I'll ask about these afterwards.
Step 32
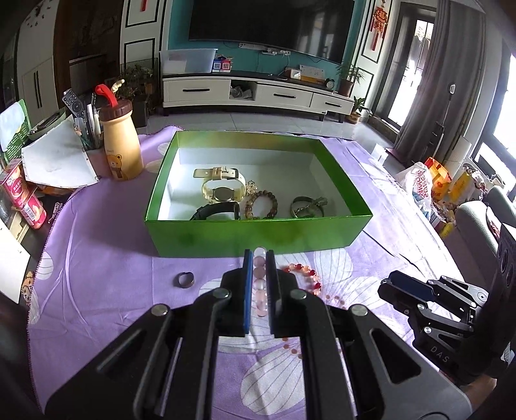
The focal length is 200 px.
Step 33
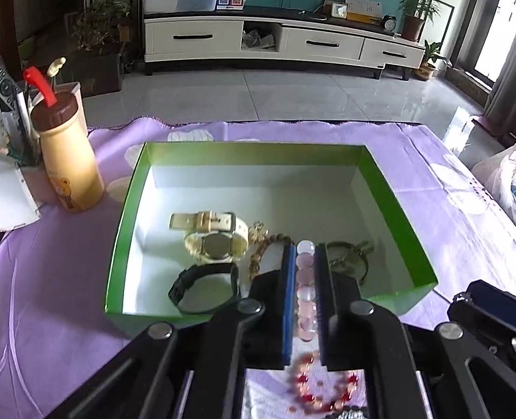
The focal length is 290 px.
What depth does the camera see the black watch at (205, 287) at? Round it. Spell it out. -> twenty-eight centimetres
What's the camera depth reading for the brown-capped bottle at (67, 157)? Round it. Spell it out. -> twenty-eight centimetres
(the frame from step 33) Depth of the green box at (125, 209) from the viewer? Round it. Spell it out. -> twenty-five centimetres
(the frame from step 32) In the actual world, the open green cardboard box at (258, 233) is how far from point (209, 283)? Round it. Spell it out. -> eight centimetres
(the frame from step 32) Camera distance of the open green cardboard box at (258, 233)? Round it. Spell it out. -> twenty-one centimetres
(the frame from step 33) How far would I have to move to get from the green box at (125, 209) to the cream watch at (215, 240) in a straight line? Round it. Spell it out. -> ten centimetres
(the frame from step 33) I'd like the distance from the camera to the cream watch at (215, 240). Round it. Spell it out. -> thirty centimetres
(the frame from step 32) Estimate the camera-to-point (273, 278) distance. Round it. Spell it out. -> nine centimetres
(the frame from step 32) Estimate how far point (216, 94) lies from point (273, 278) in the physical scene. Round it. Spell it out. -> one hundred eighty-three centimetres
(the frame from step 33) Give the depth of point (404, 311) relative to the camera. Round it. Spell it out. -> twenty-six centimetres
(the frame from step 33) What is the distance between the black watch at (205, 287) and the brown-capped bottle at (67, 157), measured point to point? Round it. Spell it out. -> twenty-one centimetres
